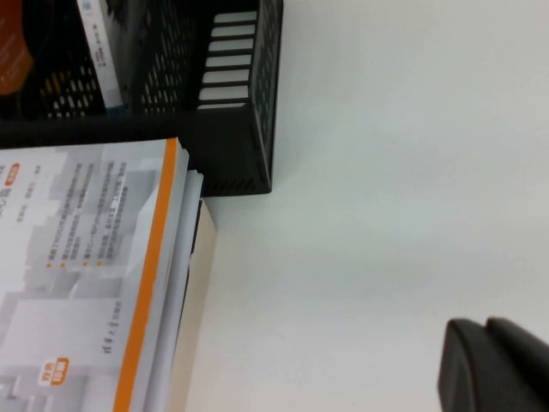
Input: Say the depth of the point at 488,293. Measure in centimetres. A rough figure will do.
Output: ~34 centimetres.
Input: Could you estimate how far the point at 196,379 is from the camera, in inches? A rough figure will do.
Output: ~13 inches.
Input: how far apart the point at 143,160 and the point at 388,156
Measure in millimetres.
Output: ~195 millimetres.
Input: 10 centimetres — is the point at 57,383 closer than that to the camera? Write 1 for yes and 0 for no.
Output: 0
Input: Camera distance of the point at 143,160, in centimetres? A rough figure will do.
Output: ~34 centimetres.
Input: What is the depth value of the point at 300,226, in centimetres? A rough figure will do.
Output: ~39 centimetres.
